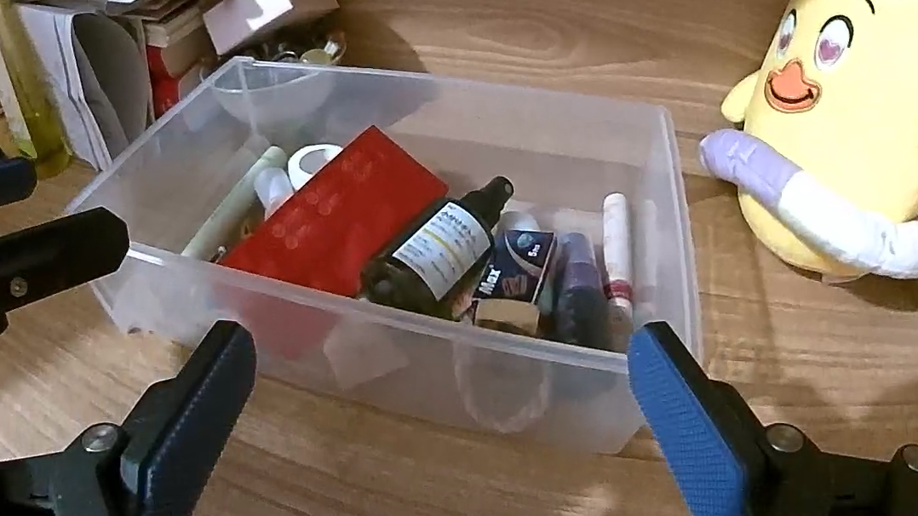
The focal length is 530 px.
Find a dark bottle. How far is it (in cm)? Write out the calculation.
Location: (440, 250)
Endpoints: (413, 220), (479, 270)
Size in pixels = sqrt((479 - 413)^2 + (270 - 220)^2) = 83 px
True size: about 3.7 cm
Distance from the camera = focal length * true size / size in pixels = 530 * 3.7 / 83 = 23.6 cm
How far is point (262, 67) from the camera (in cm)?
30.3
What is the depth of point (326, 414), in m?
0.208
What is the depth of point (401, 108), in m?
0.295
